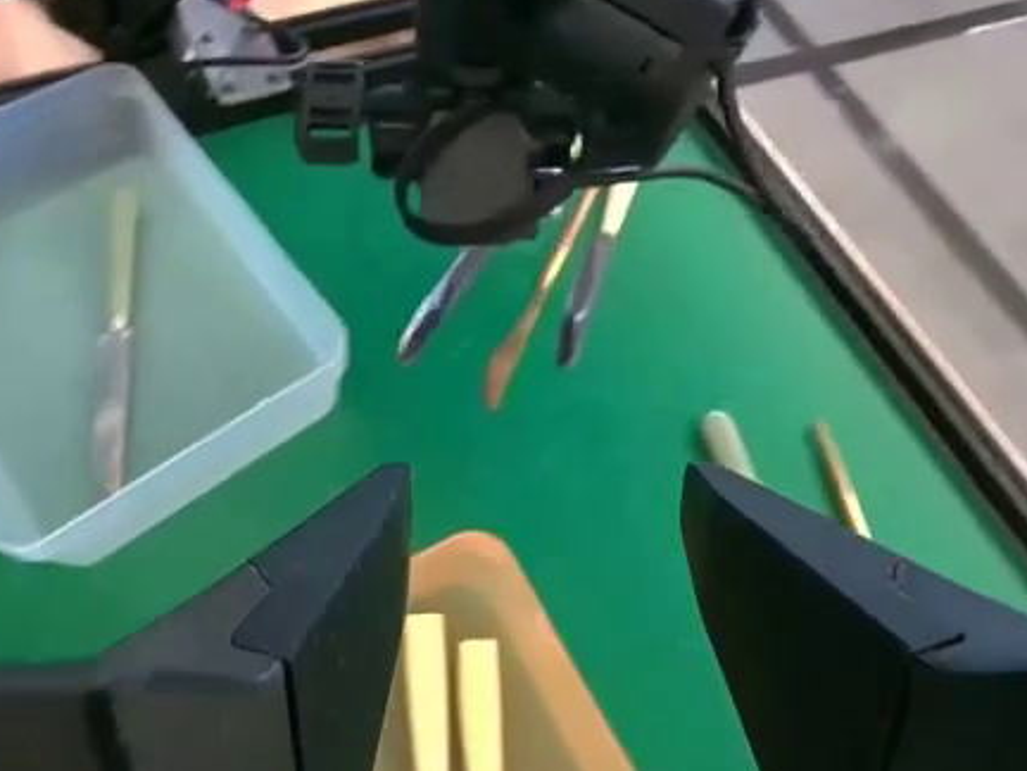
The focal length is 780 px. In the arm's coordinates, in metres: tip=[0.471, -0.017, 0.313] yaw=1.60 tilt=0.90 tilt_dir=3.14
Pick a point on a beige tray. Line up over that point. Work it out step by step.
Beige tray: pixel (569, 765)
Going straight down, the gripper lands at: (496, 734)
Error right in the picture ~ 0.034 m
Error up in the picture ~ -0.013 m
Picture right, in the arm's axes = (cos(yaw), sin(yaw)) = (cos(1.60), sin(1.60)) = (-0.029, 1.000)
Picture up, in the arm's axes = (-sin(yaw), cos(yaw)) = (-1.000, -0.029)
Move = error right * picture right + error up * picture up = 0.034 * (-0.029, 1.000) + (-0.013) * (-1.000, -0.029) = (0.012, 0.034) m
Target = tip + move = (0.471, -0.017) + (0.012, 0.034) = (0.483, 0.017) m
Length of the move = sqrt(0.012**2 + 0.034**2) = 0.036 m
Lined up to begin with (within 0.02 m)? 0.036 >= 0.02, so no
